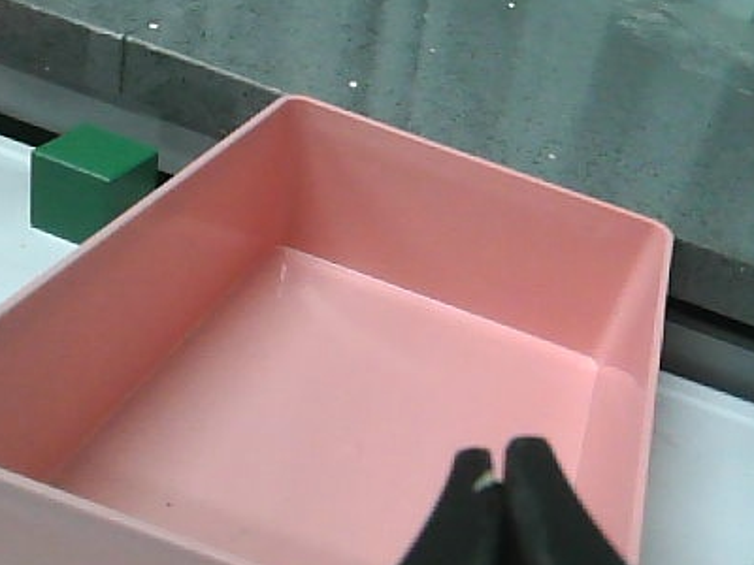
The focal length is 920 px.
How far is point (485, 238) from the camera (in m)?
0.54
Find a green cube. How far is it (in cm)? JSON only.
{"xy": [93, 170], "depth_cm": 51.0}
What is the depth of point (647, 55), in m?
0.85
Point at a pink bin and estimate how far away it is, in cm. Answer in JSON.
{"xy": [176, 460], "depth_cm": 40.9}
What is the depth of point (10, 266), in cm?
50.2
